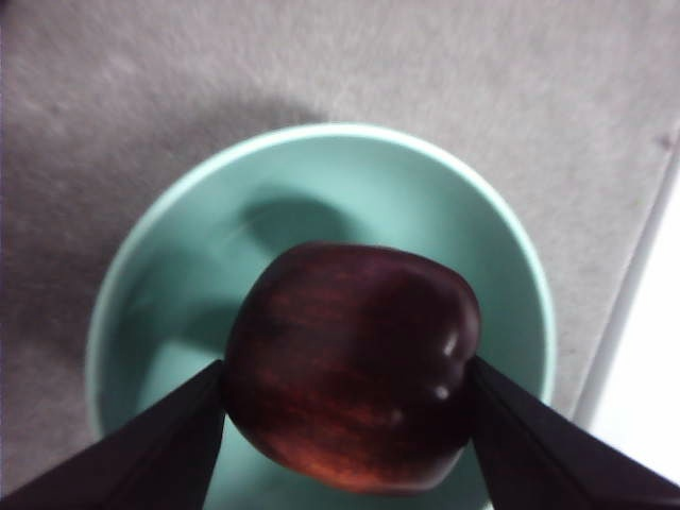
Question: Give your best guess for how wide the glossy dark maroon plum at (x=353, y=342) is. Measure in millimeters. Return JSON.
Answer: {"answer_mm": 54}

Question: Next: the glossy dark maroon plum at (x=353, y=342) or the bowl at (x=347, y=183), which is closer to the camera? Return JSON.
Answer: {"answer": "glossy dark maroon plum"}

